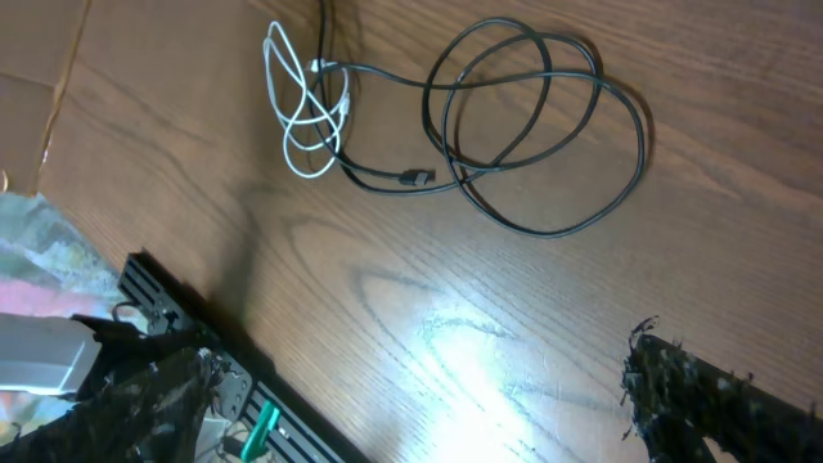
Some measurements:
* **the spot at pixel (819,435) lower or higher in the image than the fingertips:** lower
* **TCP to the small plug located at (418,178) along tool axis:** 328 millimetres
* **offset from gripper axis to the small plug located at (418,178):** right: 9 millimetres, then down: 55 millimetres
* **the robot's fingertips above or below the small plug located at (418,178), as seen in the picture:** below
